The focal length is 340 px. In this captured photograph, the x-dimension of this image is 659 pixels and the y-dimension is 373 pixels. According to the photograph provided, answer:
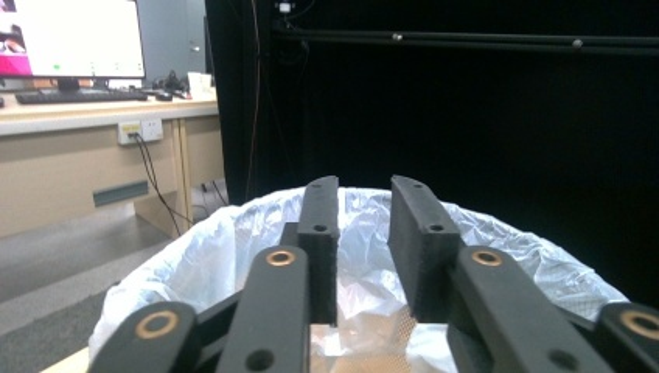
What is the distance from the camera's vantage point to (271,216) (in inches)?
9.52

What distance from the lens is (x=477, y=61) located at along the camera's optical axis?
0.992 metres

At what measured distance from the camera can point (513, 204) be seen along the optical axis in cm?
103.9

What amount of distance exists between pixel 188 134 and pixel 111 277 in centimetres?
72.7

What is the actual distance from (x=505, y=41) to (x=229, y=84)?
1.004 metres

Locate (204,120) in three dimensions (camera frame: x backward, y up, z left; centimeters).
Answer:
(-162.5, 32.0, 60.7)

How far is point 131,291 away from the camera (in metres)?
0.140

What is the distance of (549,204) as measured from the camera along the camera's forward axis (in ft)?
3.208

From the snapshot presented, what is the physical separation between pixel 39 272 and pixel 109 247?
0.287m

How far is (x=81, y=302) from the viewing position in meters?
1.333

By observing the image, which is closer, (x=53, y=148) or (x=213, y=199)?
(x=53, y=148)

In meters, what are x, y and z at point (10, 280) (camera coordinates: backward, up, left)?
(-1.428, -0.400, 1.362)

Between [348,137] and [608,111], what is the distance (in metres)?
0.827

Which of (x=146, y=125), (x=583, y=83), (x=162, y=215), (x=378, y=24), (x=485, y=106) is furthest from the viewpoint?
(x=162, y=215)

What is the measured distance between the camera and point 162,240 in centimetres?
181.8

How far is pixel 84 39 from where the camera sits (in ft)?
4.772

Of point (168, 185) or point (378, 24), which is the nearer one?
point (378, 24)

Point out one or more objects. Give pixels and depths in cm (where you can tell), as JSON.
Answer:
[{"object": "bag", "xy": [226, 257], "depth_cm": 21.5}, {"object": "cup", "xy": [366, 347]}]
